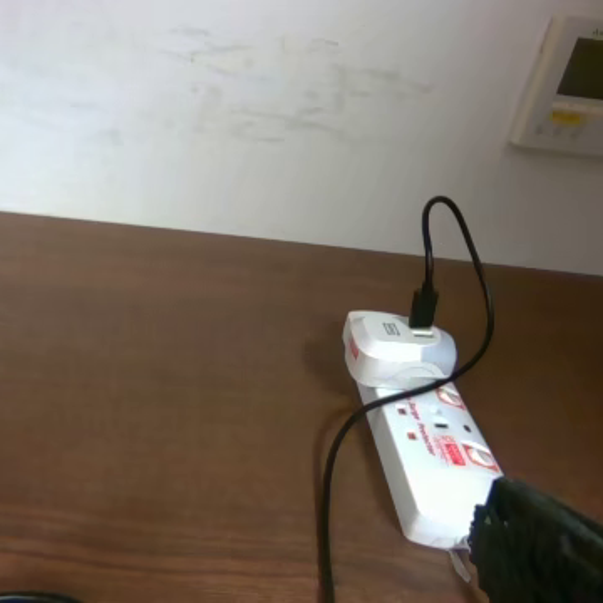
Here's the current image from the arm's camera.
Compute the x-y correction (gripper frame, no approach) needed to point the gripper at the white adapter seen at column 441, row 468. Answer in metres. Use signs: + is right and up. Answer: 0.120, -0.141
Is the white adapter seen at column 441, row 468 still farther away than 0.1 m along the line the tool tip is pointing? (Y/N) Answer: Y
